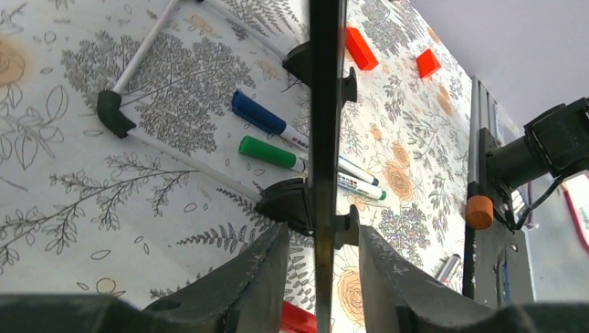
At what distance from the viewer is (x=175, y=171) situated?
0.725 ft

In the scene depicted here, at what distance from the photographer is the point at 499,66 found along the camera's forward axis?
30.35 inches

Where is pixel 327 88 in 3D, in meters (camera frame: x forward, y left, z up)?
(0.065, -0.006, 0.013)

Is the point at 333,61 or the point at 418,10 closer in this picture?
the point at 333,61

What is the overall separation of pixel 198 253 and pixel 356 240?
0.346 feet

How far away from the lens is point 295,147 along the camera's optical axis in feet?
0.977

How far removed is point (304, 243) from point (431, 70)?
40.5cm

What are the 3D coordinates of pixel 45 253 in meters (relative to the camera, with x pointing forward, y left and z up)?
(0.163, 0.099, -0.035)

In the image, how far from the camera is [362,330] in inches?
9.83

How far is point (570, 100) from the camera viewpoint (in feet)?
2.475

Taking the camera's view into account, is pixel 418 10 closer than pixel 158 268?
No

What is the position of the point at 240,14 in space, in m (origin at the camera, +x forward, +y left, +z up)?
(0.340, 0.044, 0.128)

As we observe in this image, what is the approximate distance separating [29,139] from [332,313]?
7.28 inches

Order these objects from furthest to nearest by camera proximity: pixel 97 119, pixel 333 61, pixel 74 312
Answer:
pixel 97 119 → pixel 333 61 → pixel 74 312

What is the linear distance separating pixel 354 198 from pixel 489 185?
0.292 metres

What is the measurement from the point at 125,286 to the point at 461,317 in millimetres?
154

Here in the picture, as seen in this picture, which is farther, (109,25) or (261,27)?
(261,27)

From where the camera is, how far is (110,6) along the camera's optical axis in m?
0.251

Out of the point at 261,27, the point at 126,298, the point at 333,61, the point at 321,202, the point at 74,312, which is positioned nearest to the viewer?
the point at 74,312

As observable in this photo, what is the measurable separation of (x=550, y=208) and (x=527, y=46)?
0.316 metres

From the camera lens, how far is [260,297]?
8.3 centimetres

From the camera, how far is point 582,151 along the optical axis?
1.488ft

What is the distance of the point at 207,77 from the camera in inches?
10.84
